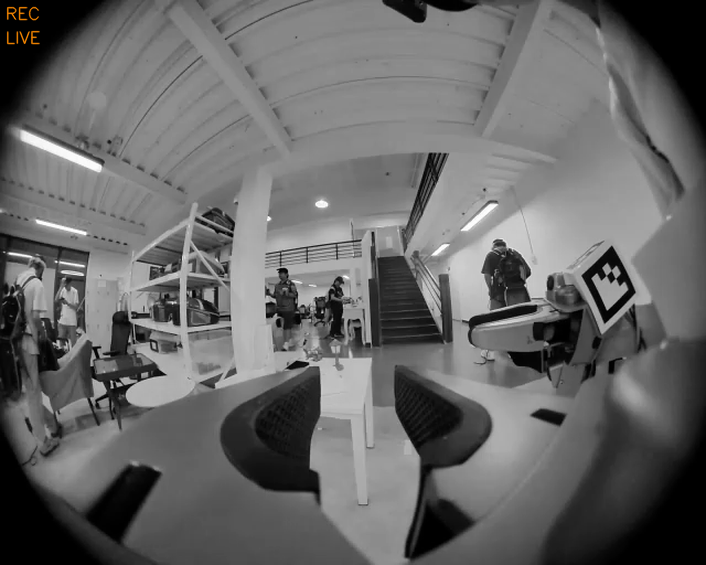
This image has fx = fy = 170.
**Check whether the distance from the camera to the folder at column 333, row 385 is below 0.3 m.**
no

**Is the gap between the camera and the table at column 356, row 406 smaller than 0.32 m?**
no

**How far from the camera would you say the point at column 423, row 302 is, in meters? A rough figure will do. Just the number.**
4.0

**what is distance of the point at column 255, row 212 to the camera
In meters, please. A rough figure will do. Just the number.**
1.4

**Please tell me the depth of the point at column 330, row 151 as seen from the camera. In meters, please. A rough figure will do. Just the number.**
1.4

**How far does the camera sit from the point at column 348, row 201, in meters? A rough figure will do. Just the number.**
7.0

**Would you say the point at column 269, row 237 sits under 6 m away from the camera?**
no

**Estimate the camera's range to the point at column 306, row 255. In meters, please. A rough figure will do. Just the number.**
7.5

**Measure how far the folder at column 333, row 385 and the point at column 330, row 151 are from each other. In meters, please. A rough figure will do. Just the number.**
1.9

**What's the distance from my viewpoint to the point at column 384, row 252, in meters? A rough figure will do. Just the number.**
7.4

